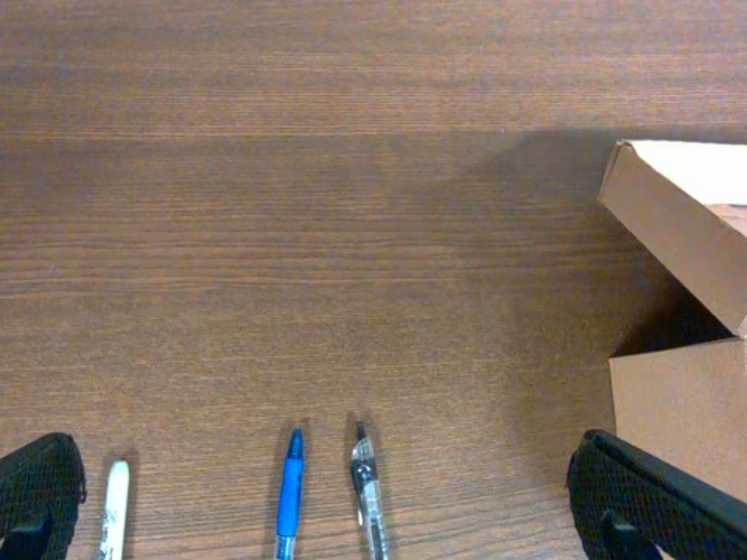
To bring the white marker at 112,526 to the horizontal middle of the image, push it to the right.
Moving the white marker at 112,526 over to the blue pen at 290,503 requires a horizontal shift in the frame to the right.
